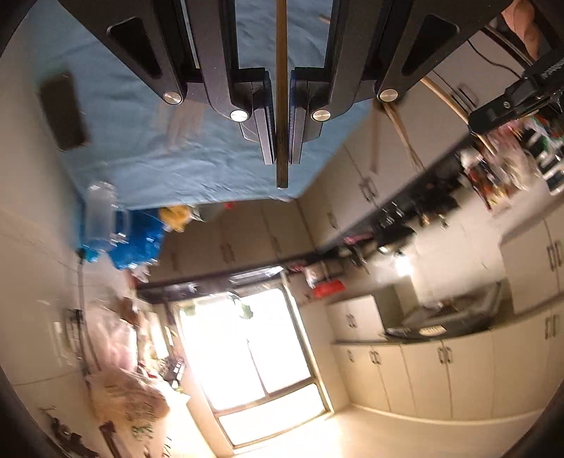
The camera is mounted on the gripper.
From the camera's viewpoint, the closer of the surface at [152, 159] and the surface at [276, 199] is the surface at [152, 159].
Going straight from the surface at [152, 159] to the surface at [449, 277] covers 1.815 meters.
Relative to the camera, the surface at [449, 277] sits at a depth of 1.224 meters.
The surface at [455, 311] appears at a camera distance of 0.943 meters.
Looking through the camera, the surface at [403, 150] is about 0.980 meters away.
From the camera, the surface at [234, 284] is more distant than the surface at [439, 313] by 0.776 meters.
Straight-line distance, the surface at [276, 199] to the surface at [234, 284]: 0.855 meters.
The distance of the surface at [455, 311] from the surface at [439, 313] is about 0.133 meters.
